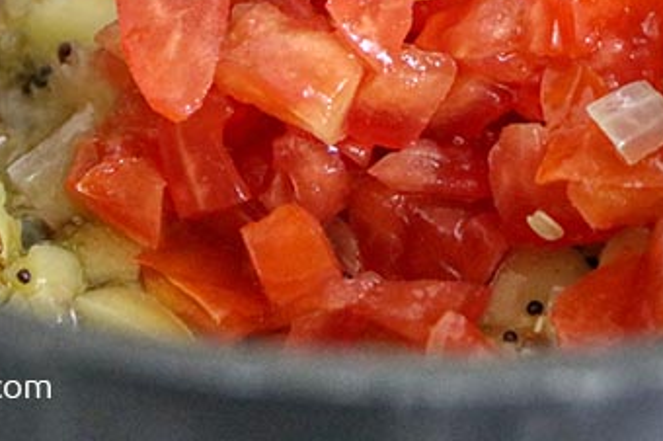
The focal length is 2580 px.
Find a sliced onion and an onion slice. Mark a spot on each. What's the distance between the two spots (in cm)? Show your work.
Sliced onion: pixel (49, 168), depth ≈ 29.1 cm
Onion slice: pixel (634, 120), depth ≈ 27.6 cm
Gap across the image ≈ 6.5 cm
Depth gap = 29.1 - 27.6 = 1.5 cm
Total distance = sqrt(gap across the image^2 + depth gap^2) = sqrt(6.5^2 + 1.5^2) = 6.7 cm
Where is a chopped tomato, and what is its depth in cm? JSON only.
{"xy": [170, 24], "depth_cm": 28.2}
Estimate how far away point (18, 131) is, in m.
0.298
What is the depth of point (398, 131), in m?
0.282
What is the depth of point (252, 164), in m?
0.287
